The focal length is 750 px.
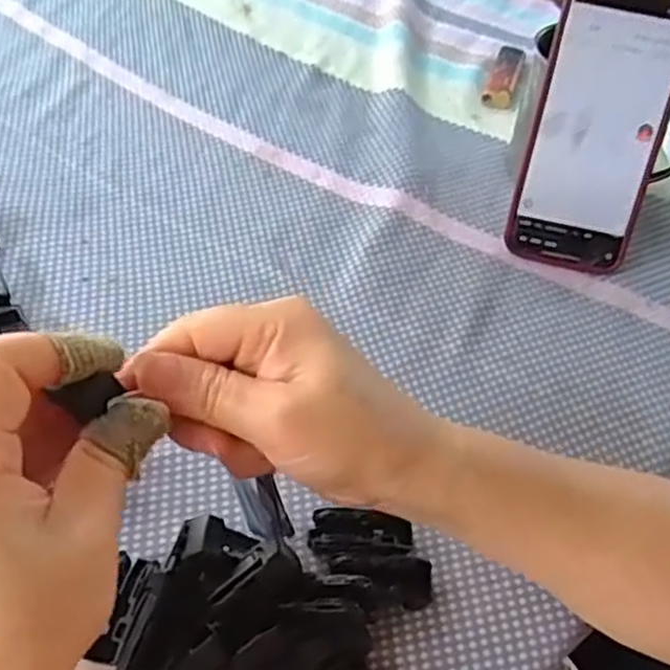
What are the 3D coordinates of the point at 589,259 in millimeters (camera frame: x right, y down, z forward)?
(162, -48, 478)

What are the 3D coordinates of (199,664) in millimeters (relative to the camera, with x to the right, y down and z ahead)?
(-51, 125, 279)

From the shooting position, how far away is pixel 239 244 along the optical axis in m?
0.481

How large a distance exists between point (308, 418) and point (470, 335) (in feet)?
0.694

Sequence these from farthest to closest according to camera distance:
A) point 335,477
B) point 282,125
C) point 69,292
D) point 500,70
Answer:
point 500,70 > point 282,125 > point 69,292 > point 335,477

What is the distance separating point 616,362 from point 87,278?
31.2 cm

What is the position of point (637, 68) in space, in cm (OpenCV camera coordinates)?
(17.5, -15.3, 44.3)

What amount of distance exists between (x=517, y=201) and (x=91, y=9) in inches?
16.17

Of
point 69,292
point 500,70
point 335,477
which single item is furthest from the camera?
point 500,70

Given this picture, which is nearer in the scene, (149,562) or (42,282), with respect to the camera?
(149,562)

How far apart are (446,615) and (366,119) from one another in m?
0.378

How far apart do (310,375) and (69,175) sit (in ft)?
1.078

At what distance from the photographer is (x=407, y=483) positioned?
26.6 centimetres

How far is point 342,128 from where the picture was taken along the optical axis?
569 mm

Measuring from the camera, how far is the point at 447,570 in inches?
13.48

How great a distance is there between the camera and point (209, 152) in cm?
54.2

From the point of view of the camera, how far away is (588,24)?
0.437 meters

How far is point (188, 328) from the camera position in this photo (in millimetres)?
263

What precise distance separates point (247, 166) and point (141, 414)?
322 millimetres

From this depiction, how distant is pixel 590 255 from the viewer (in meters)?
0.478

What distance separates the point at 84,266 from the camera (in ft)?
1.502

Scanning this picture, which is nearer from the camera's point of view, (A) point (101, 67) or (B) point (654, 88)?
(B) point (654, 88)

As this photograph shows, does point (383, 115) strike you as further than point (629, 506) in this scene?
Yes
